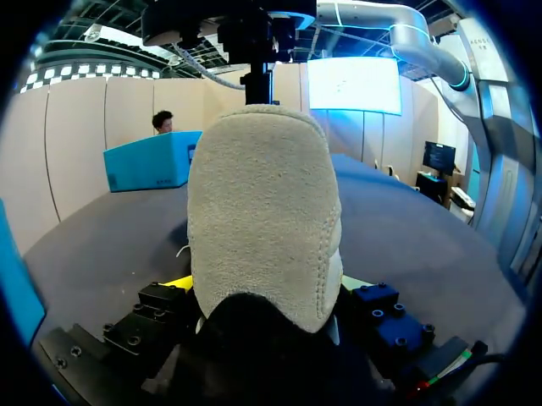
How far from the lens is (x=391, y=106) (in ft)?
4.117

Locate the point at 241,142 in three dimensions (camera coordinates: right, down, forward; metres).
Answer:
(-0.011, -0.027, 0.071)

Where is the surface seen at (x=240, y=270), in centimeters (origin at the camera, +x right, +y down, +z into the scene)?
(-1.2, 2.6, 7.0)

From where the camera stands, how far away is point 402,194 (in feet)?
1.116

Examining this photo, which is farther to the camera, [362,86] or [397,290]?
[362,86]

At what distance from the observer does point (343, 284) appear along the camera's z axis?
93 mm

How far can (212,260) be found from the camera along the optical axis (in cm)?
7.3

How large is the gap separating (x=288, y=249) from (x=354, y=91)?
203.9cm

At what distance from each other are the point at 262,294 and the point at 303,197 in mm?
44

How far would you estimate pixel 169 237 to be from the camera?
0.674ft

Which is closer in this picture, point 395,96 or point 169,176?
point 169,176

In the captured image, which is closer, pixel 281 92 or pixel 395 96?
pixel 395 96

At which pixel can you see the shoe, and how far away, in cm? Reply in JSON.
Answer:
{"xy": [263, 211], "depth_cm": 7.1}

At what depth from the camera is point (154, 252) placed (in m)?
0.174

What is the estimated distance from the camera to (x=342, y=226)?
22.7cm

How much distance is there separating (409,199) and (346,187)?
0.159 meters

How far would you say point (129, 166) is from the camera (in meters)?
0.383

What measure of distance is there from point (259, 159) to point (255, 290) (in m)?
0.054
